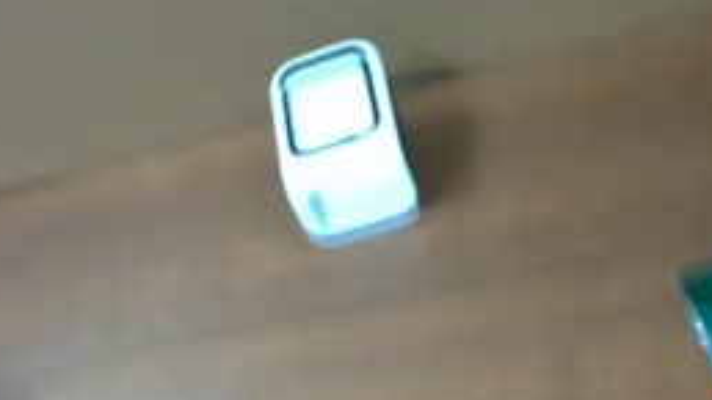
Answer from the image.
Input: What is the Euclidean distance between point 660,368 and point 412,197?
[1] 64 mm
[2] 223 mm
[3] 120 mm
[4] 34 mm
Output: [2] 223 mm
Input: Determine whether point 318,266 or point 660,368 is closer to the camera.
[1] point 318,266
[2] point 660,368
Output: [2] point 660,368
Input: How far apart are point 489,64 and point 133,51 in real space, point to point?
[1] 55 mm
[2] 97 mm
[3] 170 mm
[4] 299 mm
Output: [4] 299 mm
